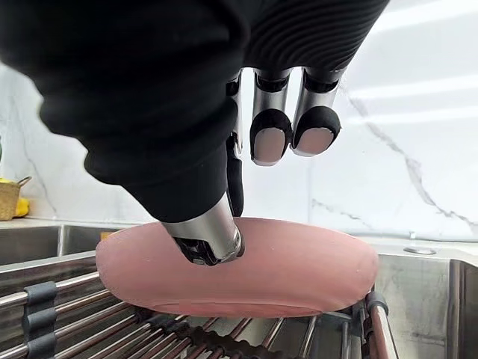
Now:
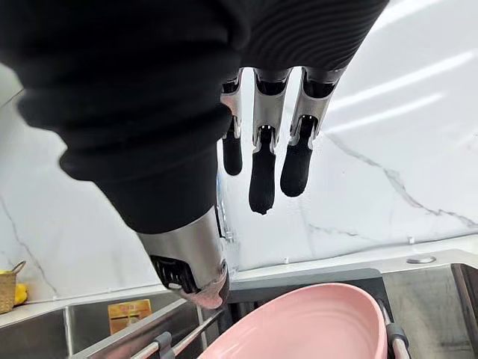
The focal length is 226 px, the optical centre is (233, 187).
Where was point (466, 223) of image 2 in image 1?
[475, 230]
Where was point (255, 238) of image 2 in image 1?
[254, 202]
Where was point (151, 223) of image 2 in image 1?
on the gripper
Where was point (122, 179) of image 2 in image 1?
on the gripper
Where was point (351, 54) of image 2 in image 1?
on the gripper
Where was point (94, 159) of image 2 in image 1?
on the gripper
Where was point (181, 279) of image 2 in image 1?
on the gripper
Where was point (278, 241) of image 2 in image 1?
[277, 209]
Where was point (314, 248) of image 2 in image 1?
[311, 223]
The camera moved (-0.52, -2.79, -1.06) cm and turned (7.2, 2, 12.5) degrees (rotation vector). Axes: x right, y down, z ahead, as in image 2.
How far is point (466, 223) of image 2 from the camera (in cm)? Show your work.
In image 1: (475, 230)
Lens distortion: too large to triangulate
Depth by eye ≈ 34.8 cm
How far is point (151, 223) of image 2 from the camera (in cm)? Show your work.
In image 1: it moves with the camera, so can't triangulate
Depth by eye ≈ 6.3 cm
